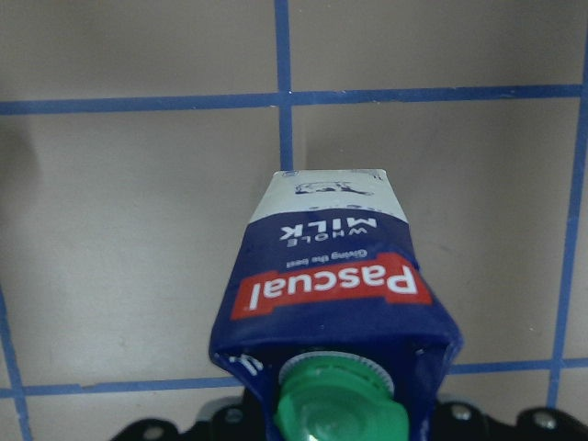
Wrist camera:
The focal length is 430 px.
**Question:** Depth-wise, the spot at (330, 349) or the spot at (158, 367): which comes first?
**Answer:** The spot at (330, 349).

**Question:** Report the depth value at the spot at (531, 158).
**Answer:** 0.341 m.

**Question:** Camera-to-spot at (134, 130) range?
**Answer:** 0.323 m.

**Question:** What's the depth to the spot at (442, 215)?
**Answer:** 0.349 m.

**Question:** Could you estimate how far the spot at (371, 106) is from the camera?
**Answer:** 0.326 m.

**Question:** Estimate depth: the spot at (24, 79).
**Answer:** 0.312 m.

